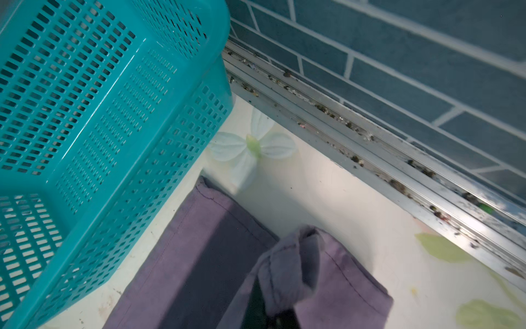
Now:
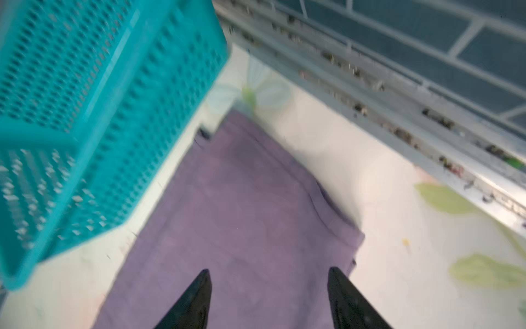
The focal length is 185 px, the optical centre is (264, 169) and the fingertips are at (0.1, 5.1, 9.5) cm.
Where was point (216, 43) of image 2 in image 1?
[224, 99]
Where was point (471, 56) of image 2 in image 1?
[451, 128]
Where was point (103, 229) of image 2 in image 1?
[82, 293]
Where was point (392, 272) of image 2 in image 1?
[406, 323]
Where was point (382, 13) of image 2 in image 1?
[375, 87]
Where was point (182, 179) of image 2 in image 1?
[180, 229]
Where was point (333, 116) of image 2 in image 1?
[335, 168]
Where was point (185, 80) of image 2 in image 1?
[193, 134]
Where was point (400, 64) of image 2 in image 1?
[387, 123]
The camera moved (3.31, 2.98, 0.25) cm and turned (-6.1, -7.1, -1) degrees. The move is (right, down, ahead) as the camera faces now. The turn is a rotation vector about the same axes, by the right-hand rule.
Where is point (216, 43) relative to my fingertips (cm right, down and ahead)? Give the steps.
In image 1: (224, 99)
Lens distortion: small, but non-square pixels can throw off triangulation
Depth by eye ≈ 19.1 cm
Right of the camera ≈ -5.0 cm
Down from the camera ≈ -12.2 cm
Offset = (right, down, depth) - fingertips = (-5.0, -12.2, 19.1) - (0.1, 5.1, 9.5) = (-5.1, -17.3, 9.6) cm
Would the fingertips close on that exact spot? no
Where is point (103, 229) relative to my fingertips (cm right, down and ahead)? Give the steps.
In image 1: (82, 293)
Lens distortion: small
Corrected for the turn = (82, 293) rotated by (6.1, 7.1, 1) degrees = (129, 253)
Shift in x = 129 - 103 = 26 px
Pixels from centre = 129 - 264 = -135 px
Depth = (focal length * move right - pixels from centre * move ahead) / shift = (185 * 3.31 - (-135) * 0.25) / 26 = (612.35 - (-33.75)) / 26 = 646.1 / 26 = 24.9 cm
Right of the camera ≈ -21.9 cm
Down from the camera ≈ 7.5 cm
Offset = (right, down, depth) - fingertips = (-21.9, 7.5, 24.9) - (0.1, 5.1, 9.5) = (-22.0, 2.4, 15.4) cm
Would the fingertips close on that exact spot? no
